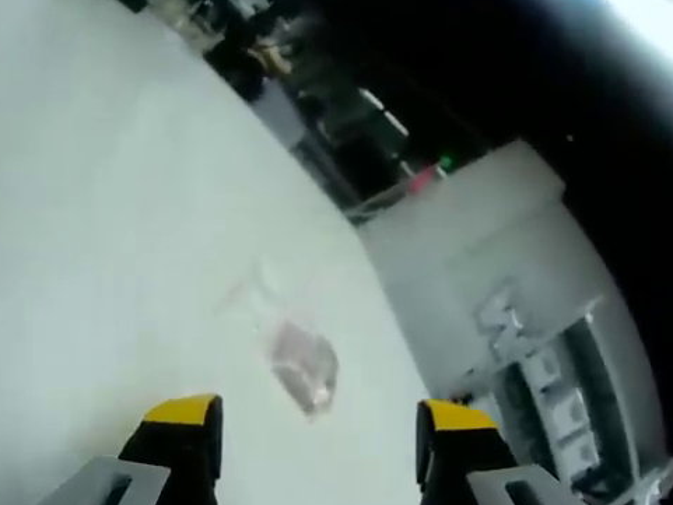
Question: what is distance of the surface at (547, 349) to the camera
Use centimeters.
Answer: About 151.9 centimeters.

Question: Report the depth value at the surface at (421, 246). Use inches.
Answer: About 96.8 inches.

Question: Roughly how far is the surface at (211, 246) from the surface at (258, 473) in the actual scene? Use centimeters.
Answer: About 16.5 centimeters.

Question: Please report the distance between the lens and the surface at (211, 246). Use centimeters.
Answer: About 21.5 centimeters.

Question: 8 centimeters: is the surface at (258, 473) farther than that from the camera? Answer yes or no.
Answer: Yes.

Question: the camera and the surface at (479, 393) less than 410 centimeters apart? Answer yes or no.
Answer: Yes.

